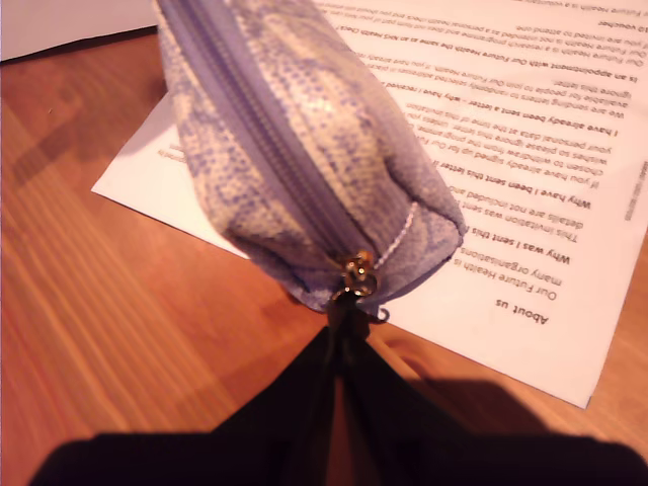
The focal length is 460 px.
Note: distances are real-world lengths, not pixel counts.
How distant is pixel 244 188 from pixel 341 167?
0.020 metres

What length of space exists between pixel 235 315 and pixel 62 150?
139mm

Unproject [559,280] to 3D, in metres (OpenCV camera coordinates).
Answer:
(0.067, 0.010, 0.135)

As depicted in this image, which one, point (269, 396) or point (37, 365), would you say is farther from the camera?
point (37, 365)

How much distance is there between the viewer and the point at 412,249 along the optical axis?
0.119m

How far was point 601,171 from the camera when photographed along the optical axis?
14.7 cm

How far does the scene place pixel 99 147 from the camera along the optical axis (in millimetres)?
220

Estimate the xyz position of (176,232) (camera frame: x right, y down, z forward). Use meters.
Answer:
(-0.061, -0.005, 0.183)

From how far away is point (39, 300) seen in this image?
0.609 ft

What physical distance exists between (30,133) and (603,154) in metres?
0.264

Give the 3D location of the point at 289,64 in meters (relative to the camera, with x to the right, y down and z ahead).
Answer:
(-0.008, -0.036, 0.091)

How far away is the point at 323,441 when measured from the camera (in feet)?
0.347

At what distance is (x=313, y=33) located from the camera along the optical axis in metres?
0.100

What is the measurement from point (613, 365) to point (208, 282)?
0.425ft

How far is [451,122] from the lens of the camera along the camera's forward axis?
171 millimetres

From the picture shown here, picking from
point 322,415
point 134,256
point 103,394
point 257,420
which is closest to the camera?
point 257,420

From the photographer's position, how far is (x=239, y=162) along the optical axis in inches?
3.63

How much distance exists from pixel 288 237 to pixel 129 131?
157mm

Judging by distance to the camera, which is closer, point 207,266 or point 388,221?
point 388,221

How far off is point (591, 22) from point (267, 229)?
16.0 cm

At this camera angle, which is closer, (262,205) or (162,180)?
(262,205)

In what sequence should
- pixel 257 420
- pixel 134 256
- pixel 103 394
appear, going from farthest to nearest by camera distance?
pixel 134 256
pixel 103 394
pixel 257 420

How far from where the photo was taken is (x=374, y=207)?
0.102 meters
